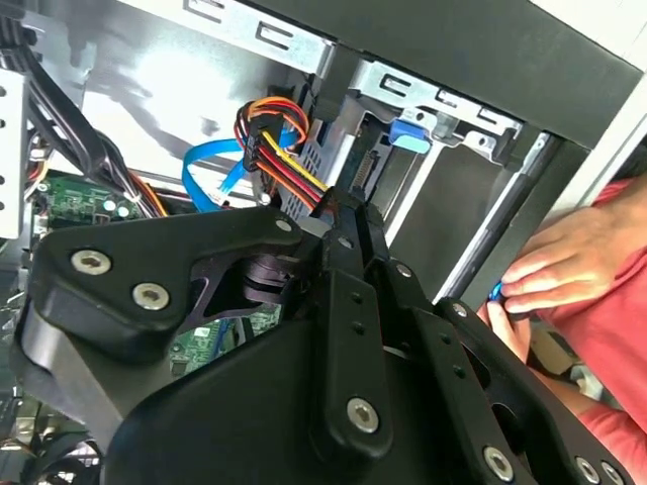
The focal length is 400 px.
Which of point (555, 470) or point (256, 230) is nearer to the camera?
point (555, 470)

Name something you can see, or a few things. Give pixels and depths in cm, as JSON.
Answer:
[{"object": "pink sleeve", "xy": [617, 334], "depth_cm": 65.5}]

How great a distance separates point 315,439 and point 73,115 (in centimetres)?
16.6

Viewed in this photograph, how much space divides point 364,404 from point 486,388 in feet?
0.168

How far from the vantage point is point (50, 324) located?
0.066 metres

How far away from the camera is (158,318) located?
0.217 ft

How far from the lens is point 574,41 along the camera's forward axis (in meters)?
0.151

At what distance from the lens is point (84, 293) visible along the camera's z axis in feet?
0.207

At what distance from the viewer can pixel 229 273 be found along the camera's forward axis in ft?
0.355

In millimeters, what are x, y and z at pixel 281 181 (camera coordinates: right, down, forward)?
(-16, -24, 163)

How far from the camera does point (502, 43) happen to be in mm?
143

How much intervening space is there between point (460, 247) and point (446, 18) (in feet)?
0.371

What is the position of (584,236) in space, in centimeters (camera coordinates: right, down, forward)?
(27.7, -0.4, 41.7)

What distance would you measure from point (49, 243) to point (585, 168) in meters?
0.500

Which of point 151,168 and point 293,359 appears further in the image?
point 151,168

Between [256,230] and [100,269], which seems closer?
[100,269]

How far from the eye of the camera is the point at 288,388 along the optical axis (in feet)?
0.228

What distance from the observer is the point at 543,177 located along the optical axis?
18.3 centimetres
